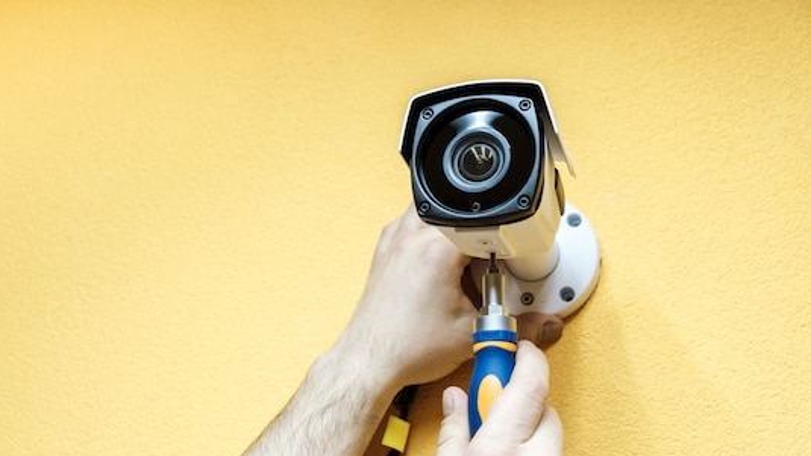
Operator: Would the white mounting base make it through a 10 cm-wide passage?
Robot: yes
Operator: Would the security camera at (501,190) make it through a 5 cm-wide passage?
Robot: no
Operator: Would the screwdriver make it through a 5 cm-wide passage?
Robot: yes
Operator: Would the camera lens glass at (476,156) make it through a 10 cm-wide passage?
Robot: yes
